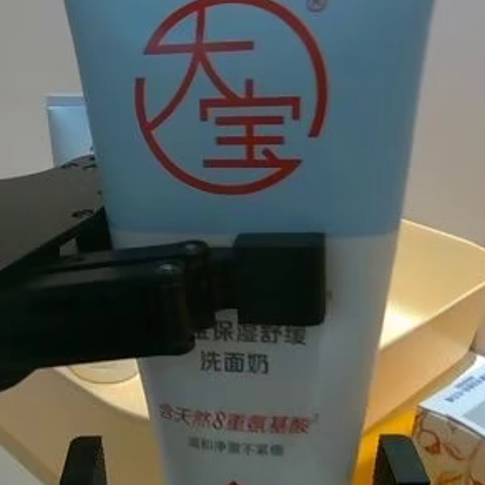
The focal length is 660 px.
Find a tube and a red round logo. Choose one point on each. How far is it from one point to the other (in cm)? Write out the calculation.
Tube: pixel (249, 60), depth: about 11.2 cm
Red round logo: pixel (253, 120), depth: about 11.8 cm
Gap in the image plane: about 0.9 cm
Depth gap = 11.8 - 11.2 = 0.6 cm
Straight-line distance = sqrt(gap in the image plane^2 + depth gap^2) = sqrt(0.9^2 + 0.6^2) = 1.1 cm
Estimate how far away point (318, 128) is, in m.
0.117
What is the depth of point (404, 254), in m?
0.522
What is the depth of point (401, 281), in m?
0.528
